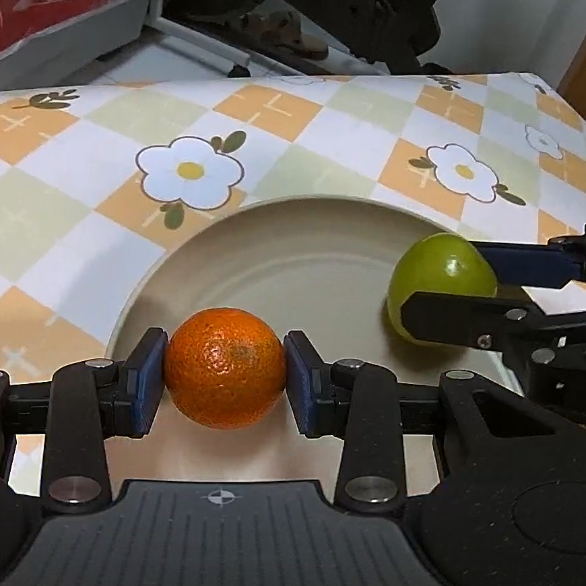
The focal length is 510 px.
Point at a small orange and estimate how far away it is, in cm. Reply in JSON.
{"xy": [223, 357], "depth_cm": 13.5}
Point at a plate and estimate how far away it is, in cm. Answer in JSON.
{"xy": [308, 264], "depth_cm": 22.3}
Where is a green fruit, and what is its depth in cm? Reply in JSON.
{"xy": [440, 264], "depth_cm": 18.9}
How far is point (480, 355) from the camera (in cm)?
20.3
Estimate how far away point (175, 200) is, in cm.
25.2
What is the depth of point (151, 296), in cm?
18.2
